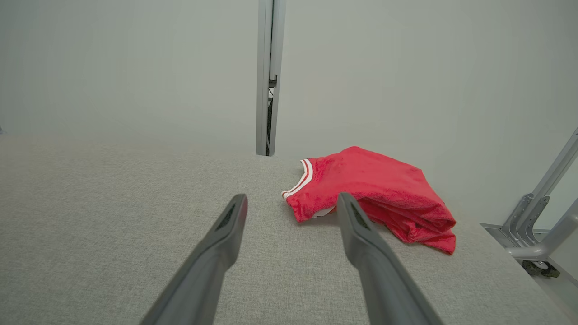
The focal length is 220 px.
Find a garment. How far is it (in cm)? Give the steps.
Pixel: (375, 189)
Opposite edges: (301, 178), (449, 210)
Apparent span = √((449 - 301)² + (210 - 178)²) = 151 px
Actual span ≈ 19.4 cm
Distance = focal length × actual span / apparent span = 220 × 19.4 / 151 = 28.3 cm
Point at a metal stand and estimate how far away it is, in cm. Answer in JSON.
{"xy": [525, 224], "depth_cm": 81.6}
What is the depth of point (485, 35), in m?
0.589
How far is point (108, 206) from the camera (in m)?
0.273
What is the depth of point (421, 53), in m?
0.625
